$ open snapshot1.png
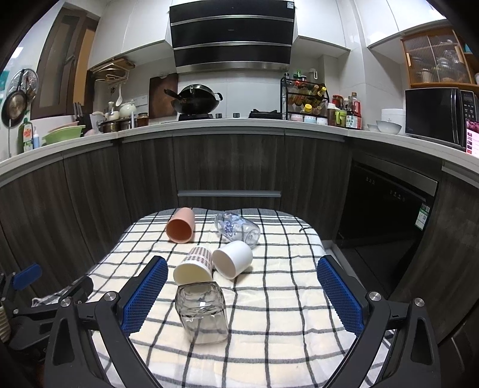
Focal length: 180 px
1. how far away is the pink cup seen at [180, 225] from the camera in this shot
49.9 cm
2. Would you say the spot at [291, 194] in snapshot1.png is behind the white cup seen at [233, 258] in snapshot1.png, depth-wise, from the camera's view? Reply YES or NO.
YES
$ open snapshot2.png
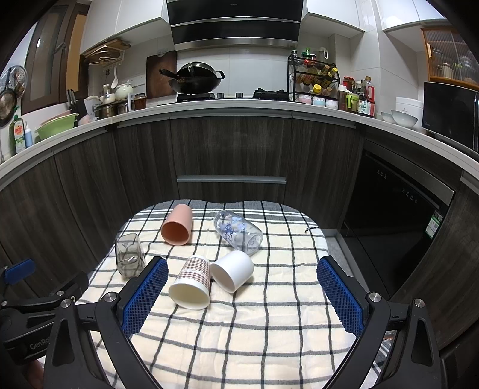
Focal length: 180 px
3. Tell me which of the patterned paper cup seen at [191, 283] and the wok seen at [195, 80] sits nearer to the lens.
The patterned paper cup
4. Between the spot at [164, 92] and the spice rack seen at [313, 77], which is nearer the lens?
The spice rack seen at [313, 77]
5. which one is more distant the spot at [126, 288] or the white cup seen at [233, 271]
The white cup seen at [233, 271]
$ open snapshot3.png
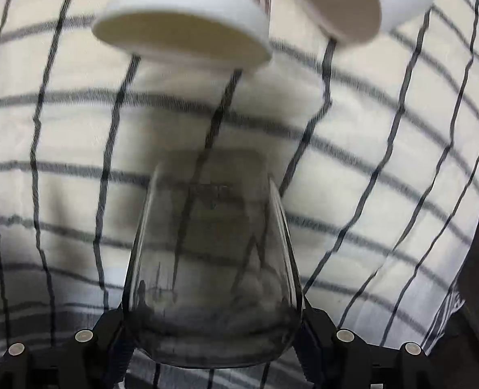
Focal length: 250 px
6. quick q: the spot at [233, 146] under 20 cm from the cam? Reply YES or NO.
YES
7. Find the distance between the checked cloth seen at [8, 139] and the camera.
12.3 cm
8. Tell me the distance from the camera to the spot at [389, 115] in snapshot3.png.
14.0 cm
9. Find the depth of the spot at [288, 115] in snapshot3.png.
13.9 cm
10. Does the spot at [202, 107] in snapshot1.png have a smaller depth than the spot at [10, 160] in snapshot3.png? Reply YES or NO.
NO
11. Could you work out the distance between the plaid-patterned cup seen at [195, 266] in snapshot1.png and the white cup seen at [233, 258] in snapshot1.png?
7.6 cm
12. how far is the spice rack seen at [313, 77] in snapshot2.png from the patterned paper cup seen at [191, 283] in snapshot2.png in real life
135.3 cm
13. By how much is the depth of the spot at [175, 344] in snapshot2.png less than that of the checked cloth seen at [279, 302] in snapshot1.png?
7.7 cm
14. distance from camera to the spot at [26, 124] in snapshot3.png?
12.2 cm
